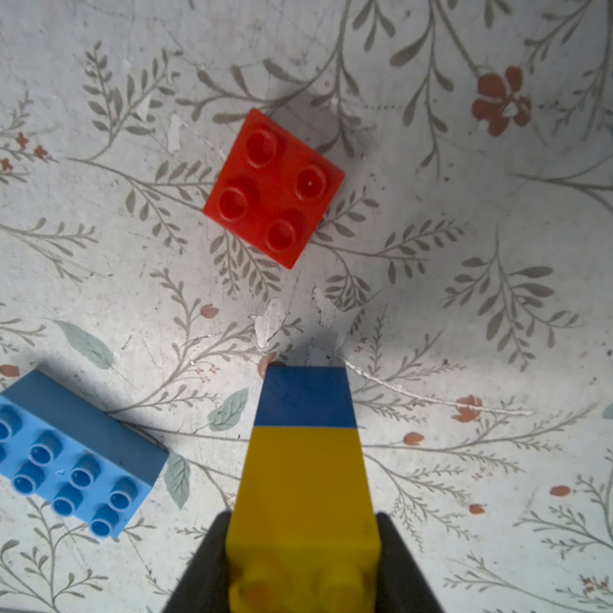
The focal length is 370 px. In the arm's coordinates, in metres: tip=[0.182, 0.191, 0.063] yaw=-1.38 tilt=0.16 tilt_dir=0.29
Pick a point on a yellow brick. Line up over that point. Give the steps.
Yellow brick: at (303, 547)
Going straight down, the gripper lands at: (309, 532)
Gap right in the picture: about -0.001 m
Gap up in the picture: about 0.015 m, ignoring height (the point only appears below the landing spot because of the viewpoint)
Picture right, in the arm's axes = (cos(yaw), sin(yaw)) = (cos(-1.38), sin(-1.38)) = (0.190, -0.982)
Picture up, in the arm's axes = (-sin(yaw), cos(yaw)) = (0.982, 0.190)
Move = gap right * picture right + gap up * picture up = -0.001 * (0.190, -0.982) + 0.015 * (0.982, 0.190) = (0.015, 0.004) m
Target = tip + move = (0.182, 0.191) + (0.015, 0.004) = (0.197, 0.195) m
Distance to move = sqrt(0.015^2 + 0.004^2) = 0.016 m
Lined up to begin with (within 0.02 m)? 0.016 < 0.02, so yes
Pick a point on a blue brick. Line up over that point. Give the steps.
Blue brick: at (68, 456)
Going straight down, the gripper lands at: (309, 532)
Gap right in the picture: about -0.092 m
Gap up in the picture: about -0.011 m, ignoring height (the point only appears above the landing spot because of the viewpoint)
Picture right, in the arm's axes = (cos(yaw), sin(yaw)) = (cos(-1.38), sin(-1.38)) = (0.190, -0.982)
Picture up, in the arm's axes = (-sin(yaw), cos(yaw)) = (0.982, 0.190)
Move = gap right * picture right + gap up * picture up = -0.092 * (0.190, -0.982) + (-0.011) * (0.982, 0.190) = (-0.028, 0.088) m
Target = tip + move = (0.182, 0.191) + (-0.028, 0.088) = (0.154, 0.279) m
Distance to move = sqrt((-0.028)^2 + 0.088^2) = 0.092 m
Lined up to begin with (within 0.02 m)? 0.092 >= 0.02, so no
